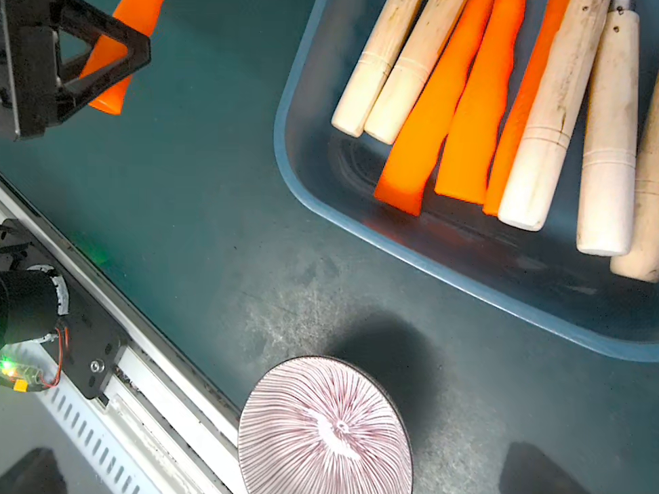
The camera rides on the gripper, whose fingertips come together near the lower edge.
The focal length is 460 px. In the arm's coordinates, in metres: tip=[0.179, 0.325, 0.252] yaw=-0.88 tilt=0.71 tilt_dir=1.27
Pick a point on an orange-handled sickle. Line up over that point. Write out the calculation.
Orange-handled sickle: pixel (407, 170)
Spot straight below the gripper: (421, 340)
Error right in the image: about -0.002 m
Error up in the image: about 0.104 m
Image right, in the arm's axes = (cos(yaw), sin(yaw)) = (cos(-0.88), sin(-0.88)) = (0.637, -0.771)
Image up, in the arm's axes = (-sin(yaw), cos(yaw)) = (0.771, 0.637)
Move = error right * image right + error up * image up = -0.002 * (0.637, -0.771) + 0.104 * (0.771, 0.637) = (0.079, 0.068) m
New position = tip + move = (0.179, 0.325) + (0.079, 0.068) = (0.258, 0.393) m
Distance to move = sqrt(0.079^2 + 0.068^2) = 0.104 m
Lined up already (within 0.02 m)? 0.104 >= 0.02, so no
